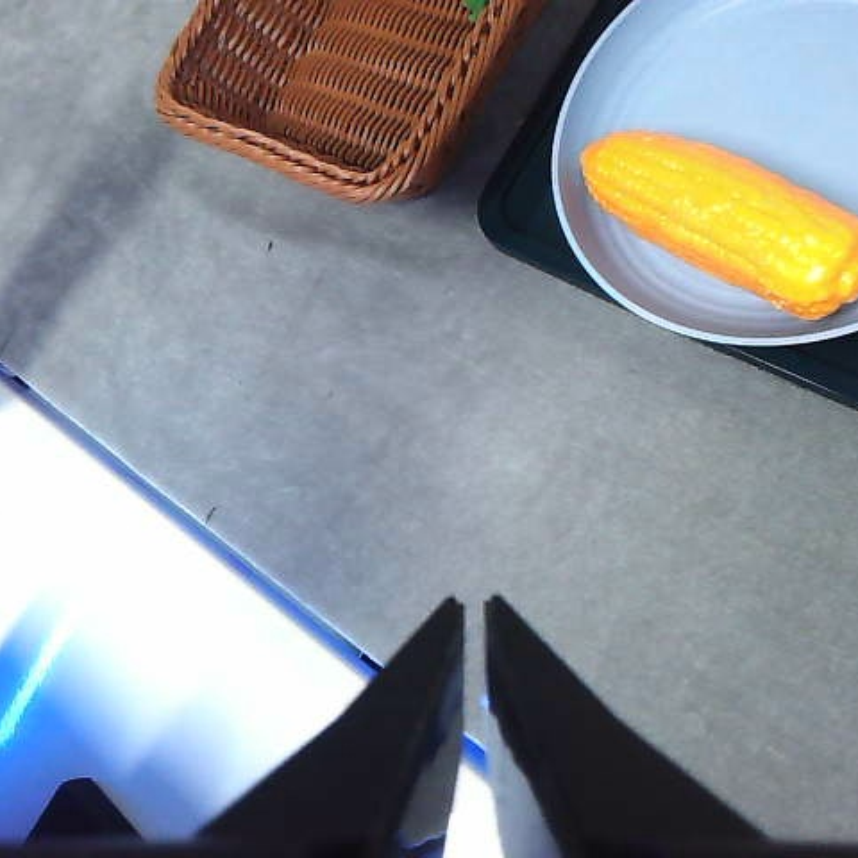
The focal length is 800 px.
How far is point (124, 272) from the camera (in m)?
0.515
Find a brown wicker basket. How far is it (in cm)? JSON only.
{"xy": [351, 97], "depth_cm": 46.2}
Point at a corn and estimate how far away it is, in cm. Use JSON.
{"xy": [755, 231], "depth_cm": 31.1}
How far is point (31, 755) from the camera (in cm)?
42.3
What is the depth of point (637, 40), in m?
0.381
